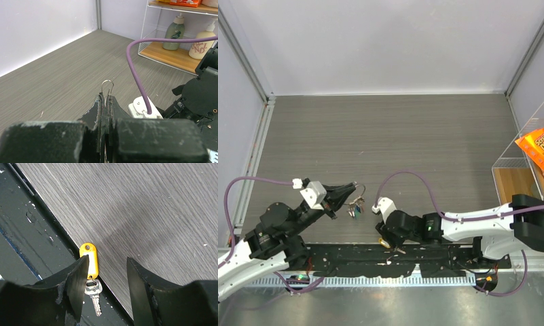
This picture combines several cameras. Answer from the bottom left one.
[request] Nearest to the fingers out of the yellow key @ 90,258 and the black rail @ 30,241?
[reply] yellow key
